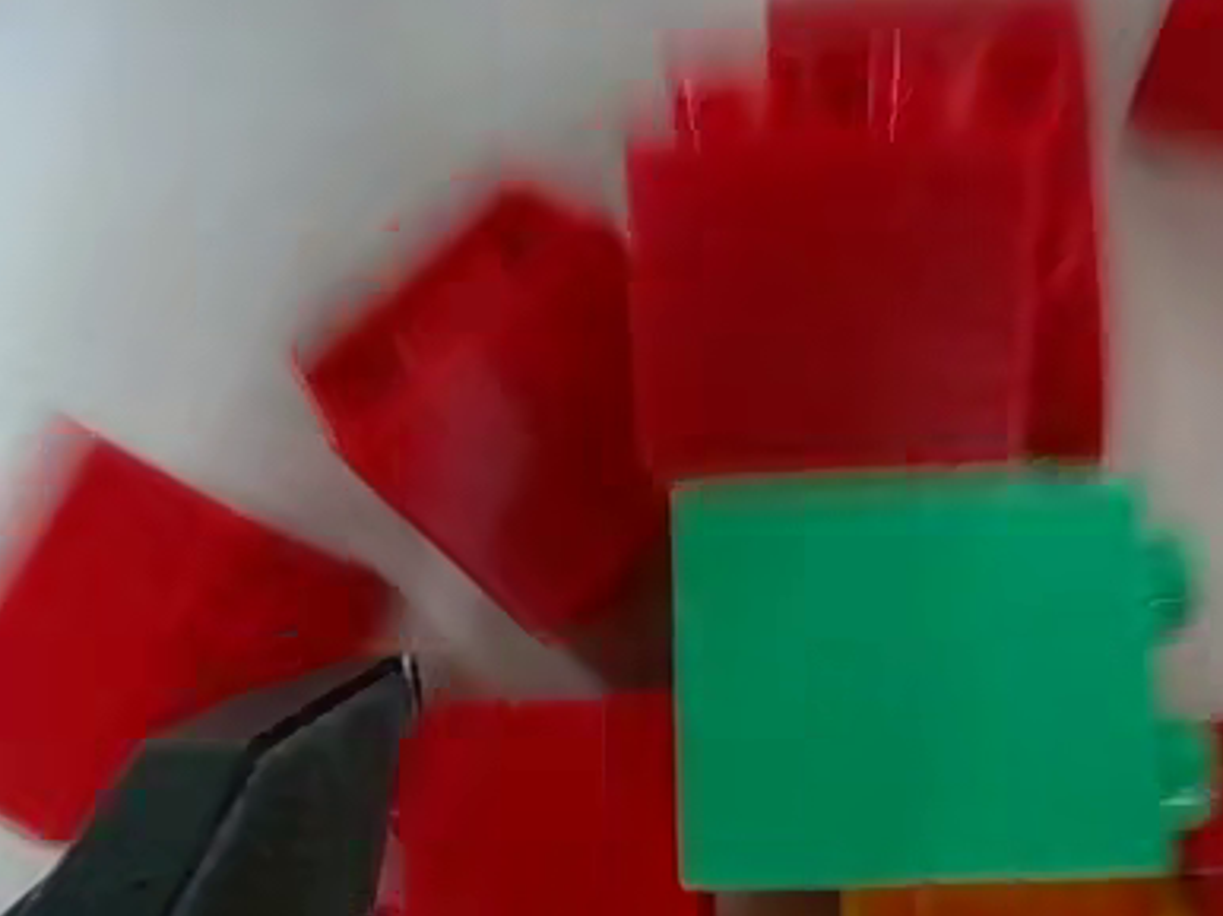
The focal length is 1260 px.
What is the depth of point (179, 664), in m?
0.109
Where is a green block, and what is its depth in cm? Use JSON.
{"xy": [914, 651], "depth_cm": 9.8}
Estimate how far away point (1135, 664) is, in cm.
9.7
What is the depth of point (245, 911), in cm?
7.0
